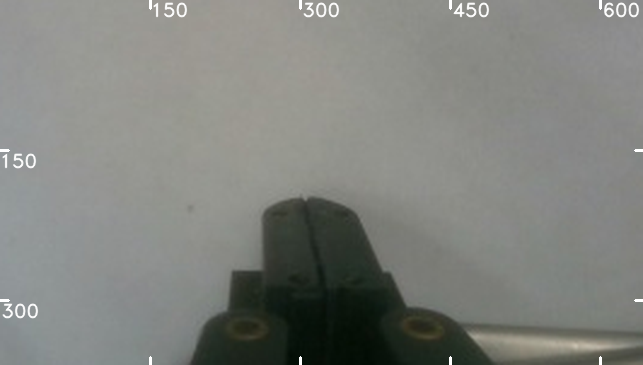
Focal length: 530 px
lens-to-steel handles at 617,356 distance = 8.7 cm
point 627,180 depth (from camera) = 11.2 cm
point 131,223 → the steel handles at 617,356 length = 9.6 cm
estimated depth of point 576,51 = 11.9 cm
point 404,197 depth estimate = 11.4 cm
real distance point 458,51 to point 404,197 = 3.5 cm
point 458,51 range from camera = 12.1 cm
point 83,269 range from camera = 11.5 cm
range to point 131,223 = 11.7 cm
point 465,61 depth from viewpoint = 12.1 cm
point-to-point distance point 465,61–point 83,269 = 9.8 cm
